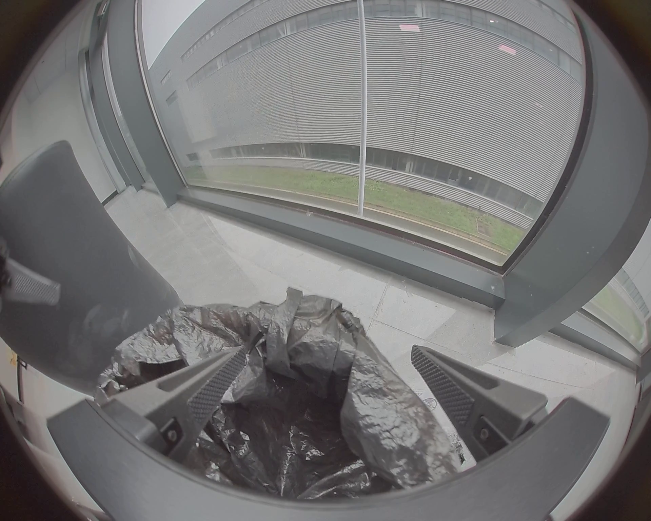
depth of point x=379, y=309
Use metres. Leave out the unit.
0.333
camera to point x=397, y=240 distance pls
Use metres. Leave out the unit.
0.385
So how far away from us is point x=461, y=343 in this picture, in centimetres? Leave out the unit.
26.8
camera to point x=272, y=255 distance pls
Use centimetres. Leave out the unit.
44.1
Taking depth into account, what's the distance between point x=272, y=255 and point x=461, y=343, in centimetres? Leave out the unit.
46.5
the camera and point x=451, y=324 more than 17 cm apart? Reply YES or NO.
YES
